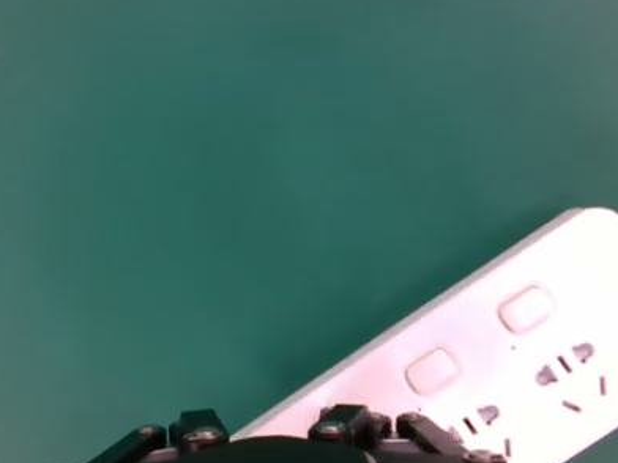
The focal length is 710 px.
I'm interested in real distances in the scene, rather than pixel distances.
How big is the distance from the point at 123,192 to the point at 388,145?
0.12 meters

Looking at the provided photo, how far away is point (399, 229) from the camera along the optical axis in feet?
0.99

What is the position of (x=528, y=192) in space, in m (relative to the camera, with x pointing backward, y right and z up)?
(-0.301, 0.091, 0.016)

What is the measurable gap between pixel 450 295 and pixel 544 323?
0.117 ft

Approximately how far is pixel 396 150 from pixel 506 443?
0.406 ft

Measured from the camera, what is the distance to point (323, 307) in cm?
30.2

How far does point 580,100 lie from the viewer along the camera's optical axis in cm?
30.0

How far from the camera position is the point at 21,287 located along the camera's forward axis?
1.005ft

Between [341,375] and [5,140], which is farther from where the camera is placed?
[5,140]

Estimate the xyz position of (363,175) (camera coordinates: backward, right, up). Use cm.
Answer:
(-30.3, 2.3, 2.4)

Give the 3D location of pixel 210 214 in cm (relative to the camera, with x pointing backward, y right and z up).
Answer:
(-30.4, -4.2, 0.7)

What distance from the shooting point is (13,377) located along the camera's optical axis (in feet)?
1.00

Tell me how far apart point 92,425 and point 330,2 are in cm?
20.9

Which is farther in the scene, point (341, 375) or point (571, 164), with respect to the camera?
point (571, 164)

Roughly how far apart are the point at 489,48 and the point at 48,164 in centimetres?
19.5

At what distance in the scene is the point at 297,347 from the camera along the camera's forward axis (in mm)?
302

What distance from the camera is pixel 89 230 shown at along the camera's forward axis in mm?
306

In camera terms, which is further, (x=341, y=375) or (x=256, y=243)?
(x=256, y=243)

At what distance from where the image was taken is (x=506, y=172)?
0.30 meters

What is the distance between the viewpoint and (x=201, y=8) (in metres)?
0.31

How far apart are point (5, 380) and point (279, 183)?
0.15 meters
